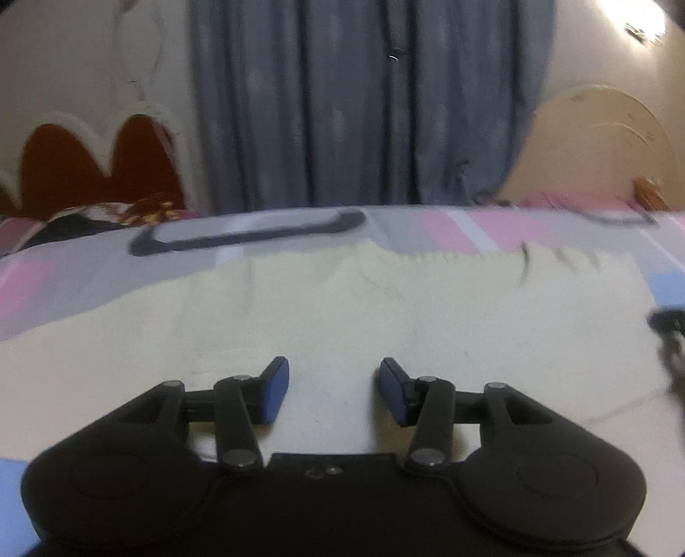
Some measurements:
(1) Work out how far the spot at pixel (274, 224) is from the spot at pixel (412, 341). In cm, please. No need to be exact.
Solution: 19 cm.
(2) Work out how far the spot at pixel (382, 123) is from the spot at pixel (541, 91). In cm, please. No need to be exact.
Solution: 67 cm.
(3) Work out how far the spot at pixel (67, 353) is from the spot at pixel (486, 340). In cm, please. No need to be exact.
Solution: 27 cm.
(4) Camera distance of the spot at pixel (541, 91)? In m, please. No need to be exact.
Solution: 0.86 m.
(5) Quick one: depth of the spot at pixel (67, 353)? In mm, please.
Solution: 161 mm.
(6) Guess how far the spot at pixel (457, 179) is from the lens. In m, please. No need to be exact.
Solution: 1.05 m.
